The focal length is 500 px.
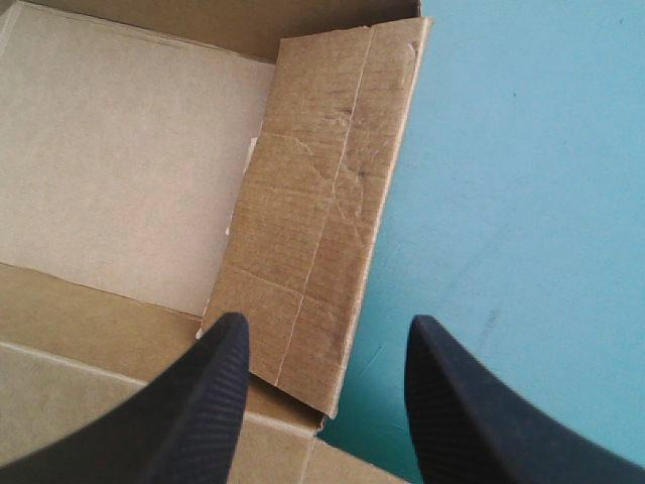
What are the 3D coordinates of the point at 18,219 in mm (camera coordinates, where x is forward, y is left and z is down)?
(324, 195, 0)

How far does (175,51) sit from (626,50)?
0.981 feet

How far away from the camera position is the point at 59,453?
6.4 centimetres

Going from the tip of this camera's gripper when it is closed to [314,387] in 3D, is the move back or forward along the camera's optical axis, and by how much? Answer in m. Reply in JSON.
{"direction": "forward", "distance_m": 0.073}

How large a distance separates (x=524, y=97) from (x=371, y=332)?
7.24 inches

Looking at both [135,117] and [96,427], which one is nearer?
[96,427]

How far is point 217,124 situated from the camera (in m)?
0.330

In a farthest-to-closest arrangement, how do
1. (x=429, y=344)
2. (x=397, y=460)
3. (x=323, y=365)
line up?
(x=397, y=460)
(x=323, y=365)
(x=429, y=344)

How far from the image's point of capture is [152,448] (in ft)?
0.216

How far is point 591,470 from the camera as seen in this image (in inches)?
2.47

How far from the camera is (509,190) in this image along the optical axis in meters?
0.324

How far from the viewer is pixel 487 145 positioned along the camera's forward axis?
0.328 metres

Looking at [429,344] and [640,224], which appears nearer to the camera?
[429,344]

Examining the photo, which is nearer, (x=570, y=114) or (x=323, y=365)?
(x=323, y=365)

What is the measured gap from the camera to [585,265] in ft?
1.035

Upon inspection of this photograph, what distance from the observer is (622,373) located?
0.306m

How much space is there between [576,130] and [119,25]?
311 mm

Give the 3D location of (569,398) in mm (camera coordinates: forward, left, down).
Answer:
(305, -151, 110)

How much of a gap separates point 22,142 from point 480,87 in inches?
11.96

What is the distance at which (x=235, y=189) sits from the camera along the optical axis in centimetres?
32.5

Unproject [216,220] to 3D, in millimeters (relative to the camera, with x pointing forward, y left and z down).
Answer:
(322, 68, 1)

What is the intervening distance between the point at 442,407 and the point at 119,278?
273 mm

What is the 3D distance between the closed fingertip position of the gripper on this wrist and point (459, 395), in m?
0.045

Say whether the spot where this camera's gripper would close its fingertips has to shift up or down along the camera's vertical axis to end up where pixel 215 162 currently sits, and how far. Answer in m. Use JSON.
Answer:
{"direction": "up", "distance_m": 0.069}

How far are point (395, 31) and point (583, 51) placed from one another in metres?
0.186

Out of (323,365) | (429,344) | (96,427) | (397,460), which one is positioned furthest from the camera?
(397,460)

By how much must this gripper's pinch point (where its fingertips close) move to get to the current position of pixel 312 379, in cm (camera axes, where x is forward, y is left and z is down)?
(7.5, 0.5, 3.2)
